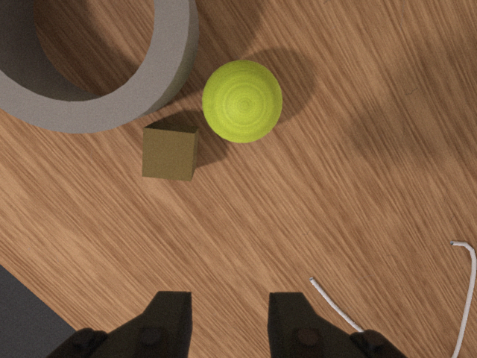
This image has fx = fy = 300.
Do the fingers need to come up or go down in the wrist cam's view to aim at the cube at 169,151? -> up
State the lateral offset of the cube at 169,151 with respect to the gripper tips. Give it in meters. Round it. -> left 0.03 meters
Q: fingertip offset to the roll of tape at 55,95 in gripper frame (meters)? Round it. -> left 0.08 meters; up 0.06 meters; forward 0.07 meters
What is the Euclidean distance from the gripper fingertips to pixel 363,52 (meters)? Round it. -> about 0.16 meters
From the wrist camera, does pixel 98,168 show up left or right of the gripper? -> left
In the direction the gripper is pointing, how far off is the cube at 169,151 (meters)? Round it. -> about 0.09 meters
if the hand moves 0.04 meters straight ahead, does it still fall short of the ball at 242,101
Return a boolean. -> true
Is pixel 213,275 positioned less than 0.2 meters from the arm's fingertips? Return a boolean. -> true
